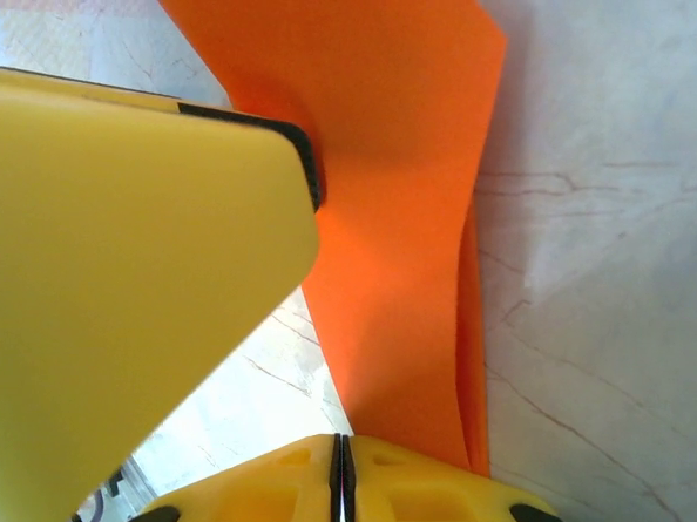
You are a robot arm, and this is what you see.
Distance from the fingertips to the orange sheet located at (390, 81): 7 cm.
